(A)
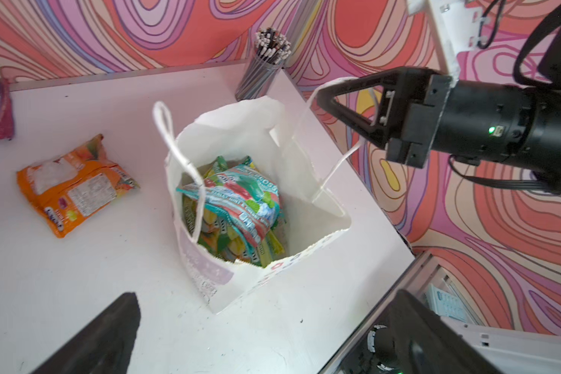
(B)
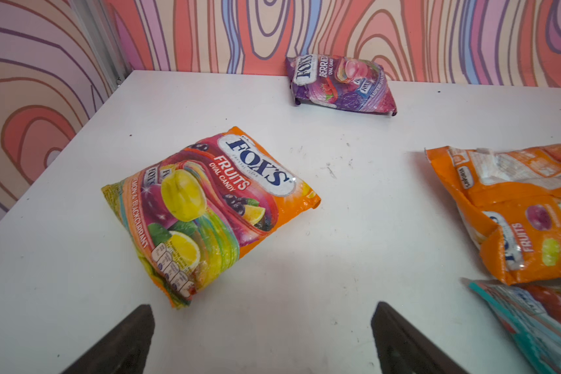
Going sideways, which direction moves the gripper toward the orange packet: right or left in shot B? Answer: Right.
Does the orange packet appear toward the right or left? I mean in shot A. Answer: Left.
